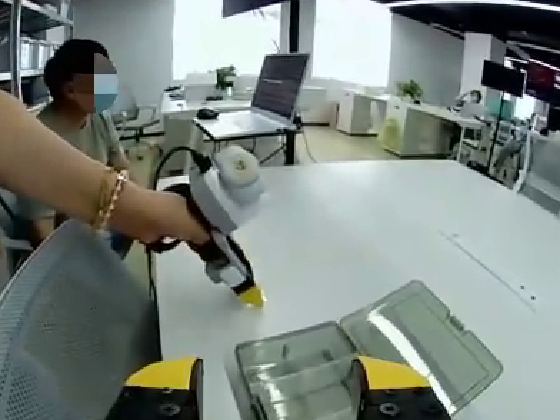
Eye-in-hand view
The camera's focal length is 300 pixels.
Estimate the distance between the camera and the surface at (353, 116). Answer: approximately 4.59 m
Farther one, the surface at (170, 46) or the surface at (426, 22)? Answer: the surface at (426, 22)
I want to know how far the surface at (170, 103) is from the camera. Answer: approximately 2.50 m
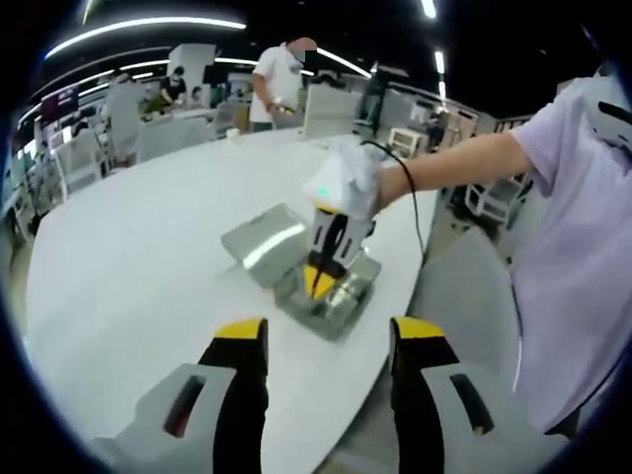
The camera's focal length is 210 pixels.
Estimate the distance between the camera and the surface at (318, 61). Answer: approximately 4.15 m
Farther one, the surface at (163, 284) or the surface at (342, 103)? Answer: the surface at (342, 103)
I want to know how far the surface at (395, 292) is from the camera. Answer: approximately 0.38 m
